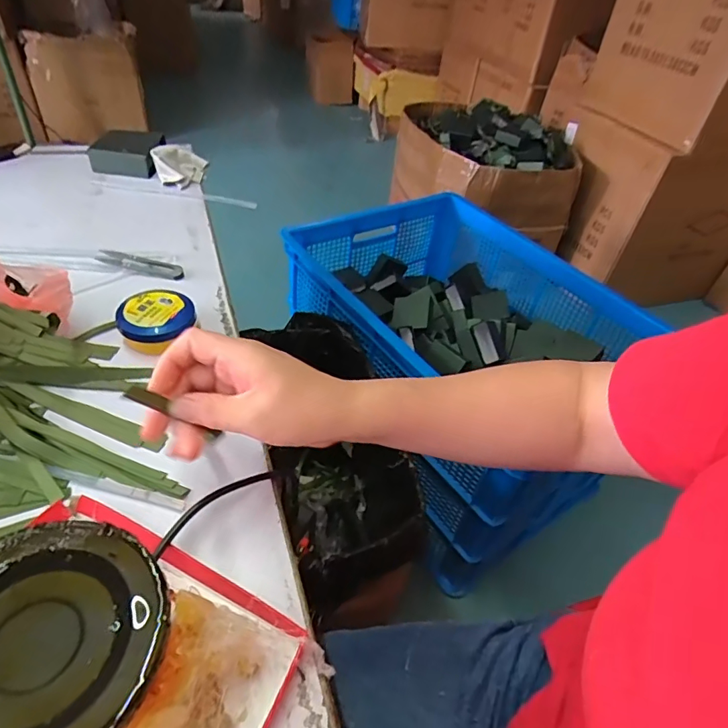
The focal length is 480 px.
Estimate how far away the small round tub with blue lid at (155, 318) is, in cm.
48.1
